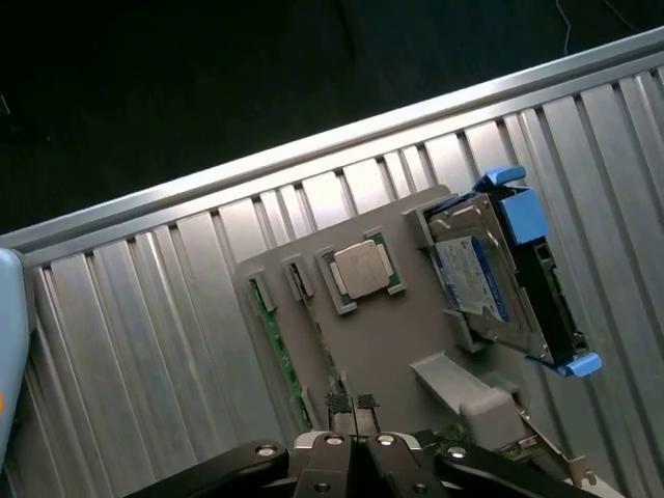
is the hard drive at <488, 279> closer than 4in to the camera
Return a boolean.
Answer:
false
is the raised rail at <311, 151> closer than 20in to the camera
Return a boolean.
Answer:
true
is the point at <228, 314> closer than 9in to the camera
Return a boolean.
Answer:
false
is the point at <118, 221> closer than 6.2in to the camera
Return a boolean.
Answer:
false
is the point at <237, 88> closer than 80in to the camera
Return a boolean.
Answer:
true
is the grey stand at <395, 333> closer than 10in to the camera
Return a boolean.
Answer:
false
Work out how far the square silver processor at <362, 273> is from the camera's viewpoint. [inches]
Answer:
around 13.9in
